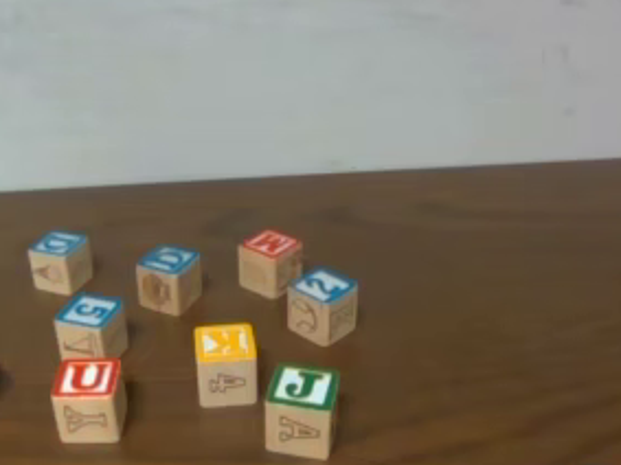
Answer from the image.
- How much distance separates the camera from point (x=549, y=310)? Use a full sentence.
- The z-distance from the camera to point (x=549, y=310) is 17.6 in.
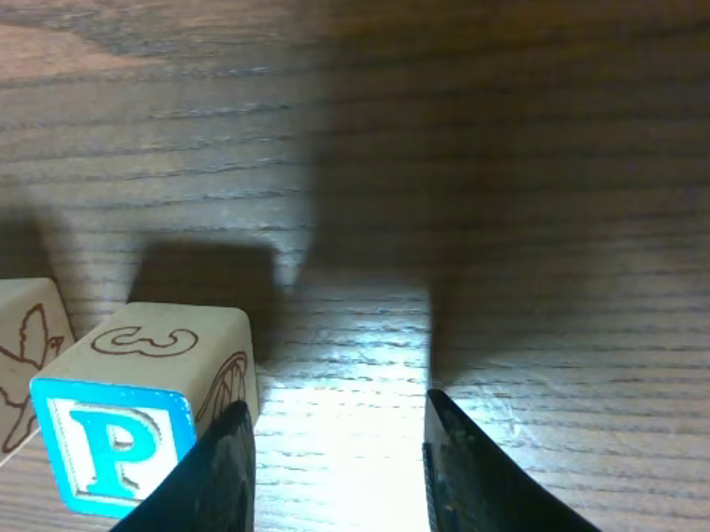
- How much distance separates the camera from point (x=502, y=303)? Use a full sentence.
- The z-distance from the camera to point (x=502, y=303) is 3.7 in.
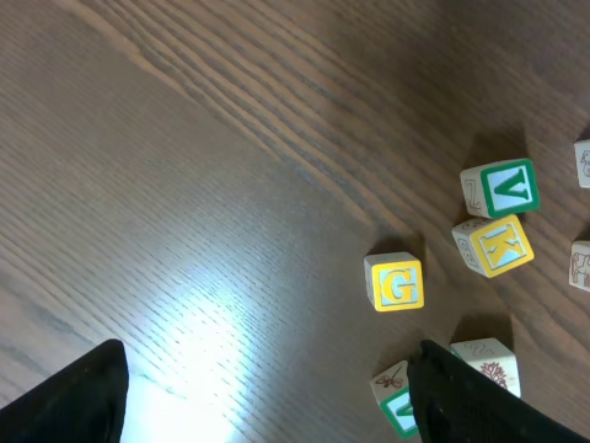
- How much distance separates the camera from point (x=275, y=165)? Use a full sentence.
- The z-distance from the camera to point (x=275, y=165) is 10.8 in.
